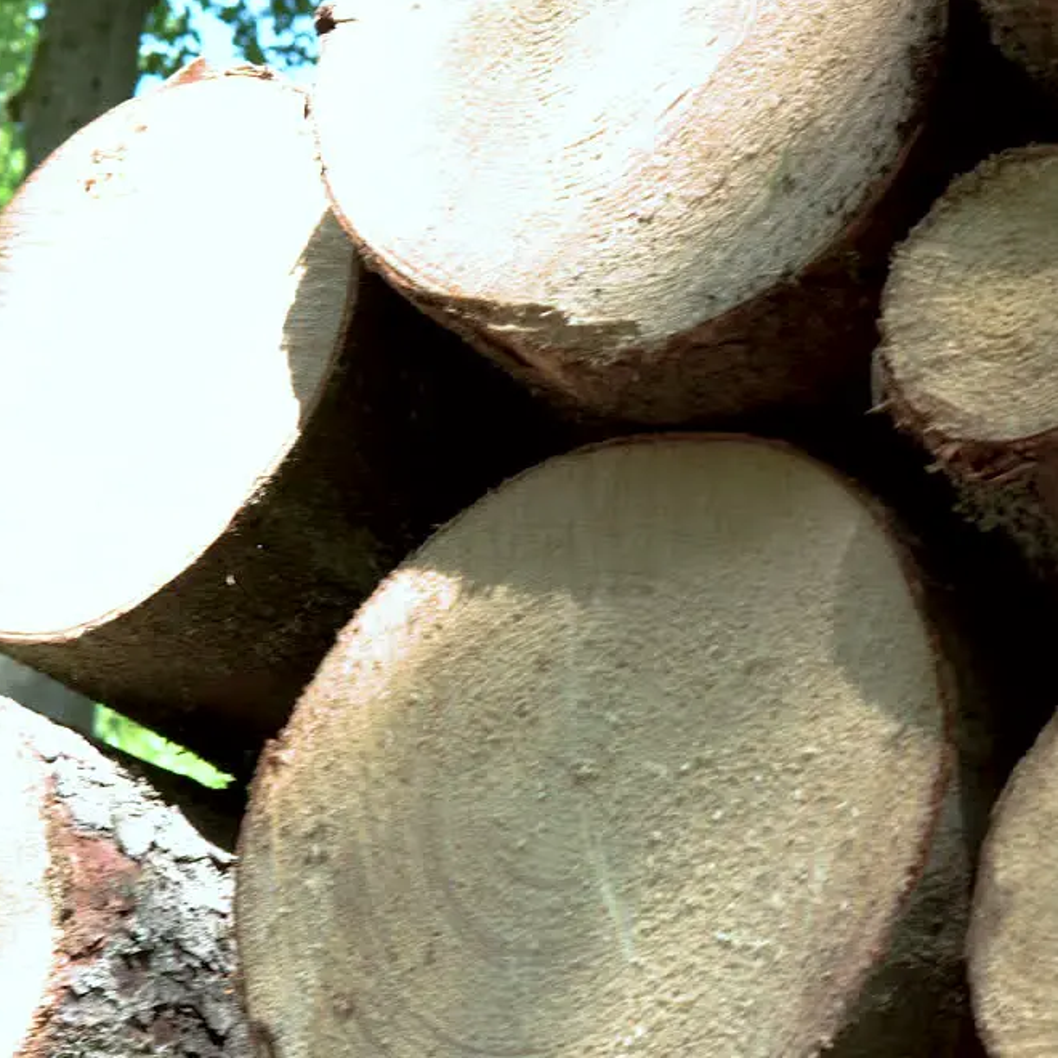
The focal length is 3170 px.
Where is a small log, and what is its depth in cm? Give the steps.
Position in the image: (185, 417)
Edge pixels: (154, 726), (228, 72)
Size in pixels = √((228 - 154)² + (726 - 72)²) = 658 px
Real size ≈ 34.0 cm
Depth = focal length · real size / size in pixels = 3170 · 34.0 / 658 = 163.8 cm
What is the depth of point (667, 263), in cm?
145.7
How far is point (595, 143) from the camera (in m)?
1.51
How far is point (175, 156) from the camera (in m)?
1.73
